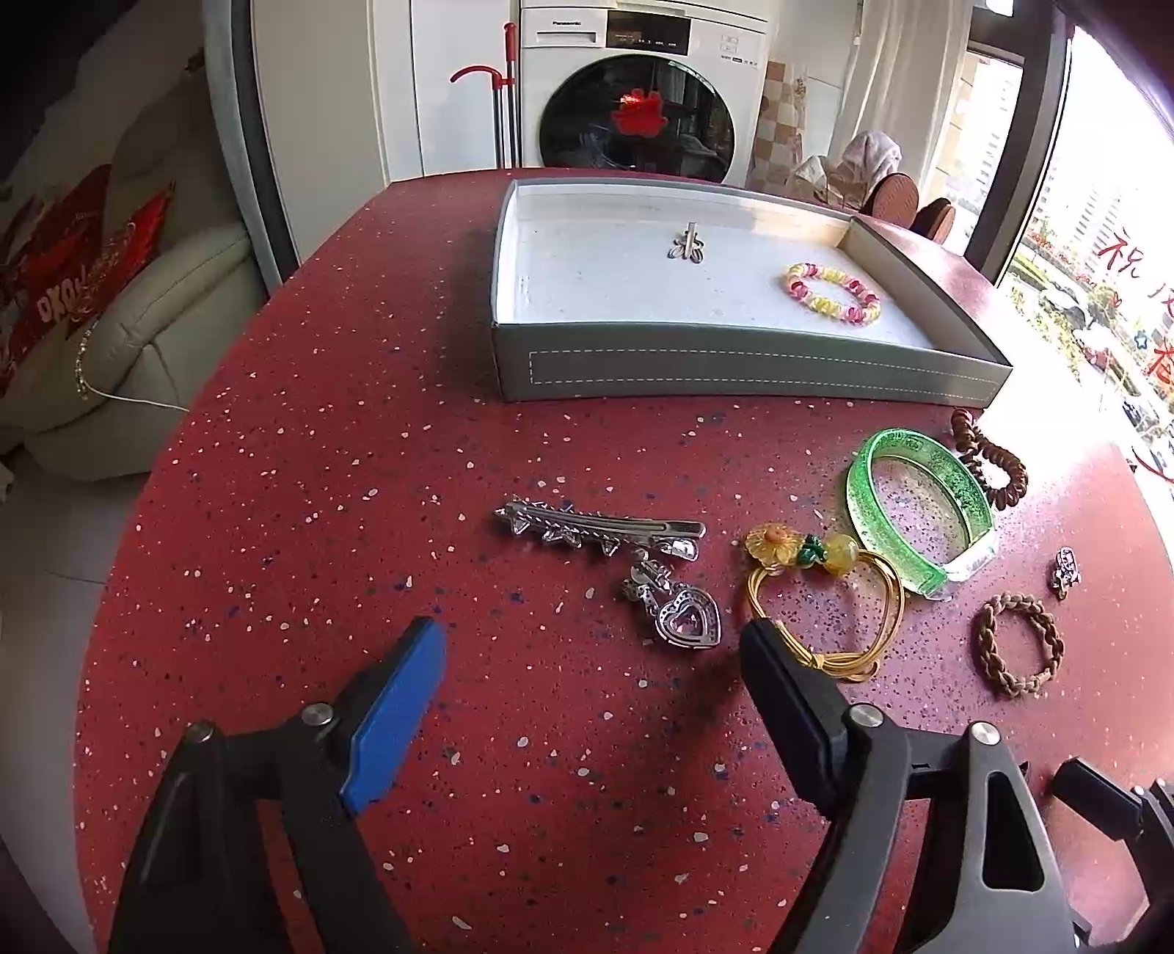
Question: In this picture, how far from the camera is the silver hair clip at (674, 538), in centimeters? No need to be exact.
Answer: Roughly 14 centimeters

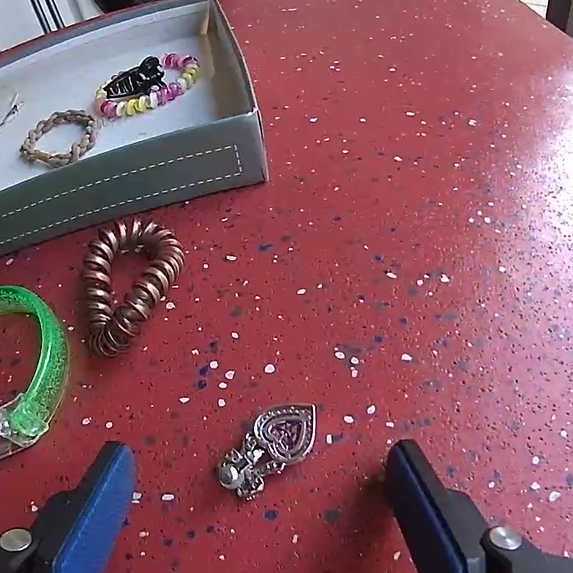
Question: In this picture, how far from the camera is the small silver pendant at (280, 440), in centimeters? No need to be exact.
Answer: Roughly 13 centimeters

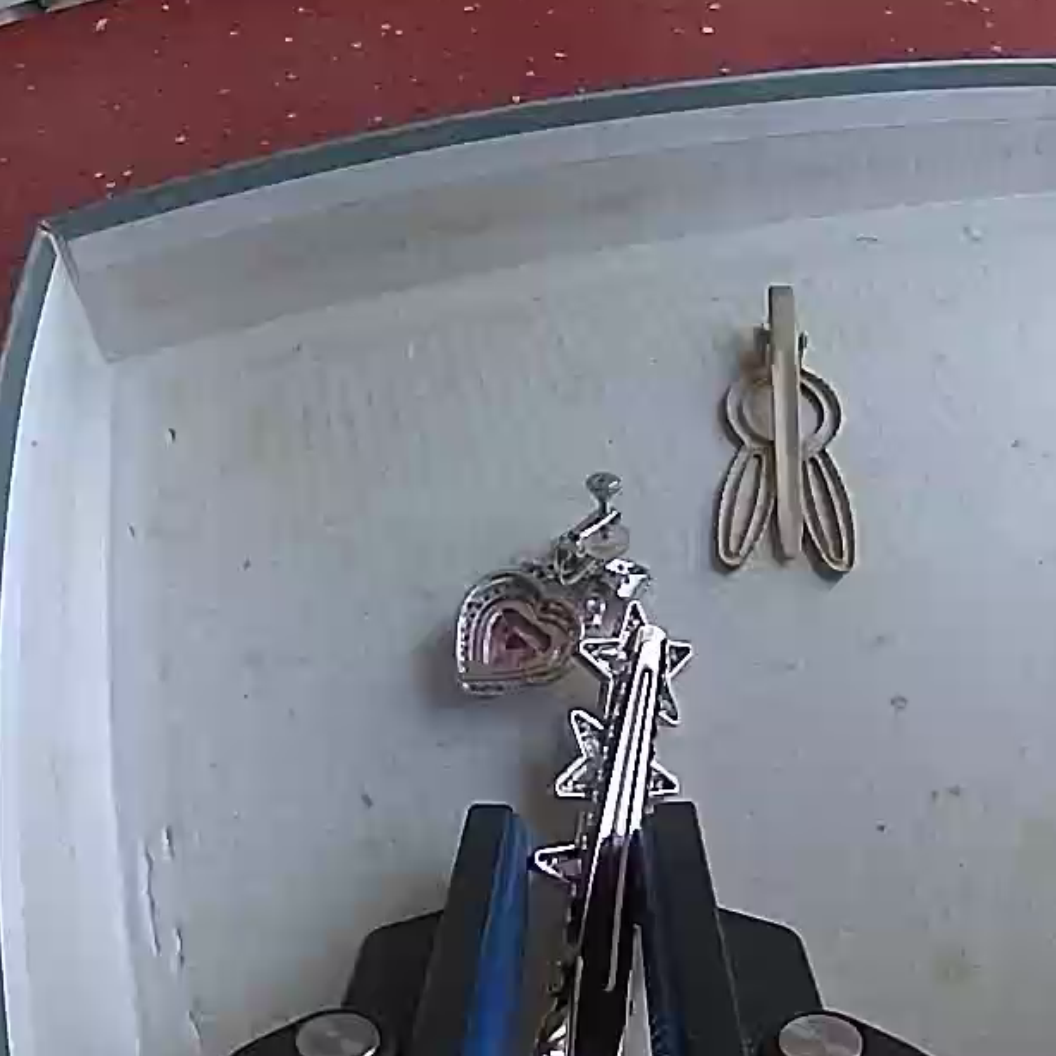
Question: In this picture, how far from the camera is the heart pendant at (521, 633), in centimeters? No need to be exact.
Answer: Roughly 15 centimeters

